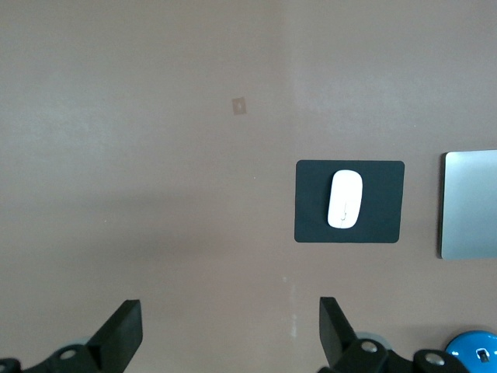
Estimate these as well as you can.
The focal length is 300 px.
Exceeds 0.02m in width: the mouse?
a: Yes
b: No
a
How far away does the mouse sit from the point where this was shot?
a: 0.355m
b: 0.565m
b
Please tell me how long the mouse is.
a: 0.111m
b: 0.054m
a
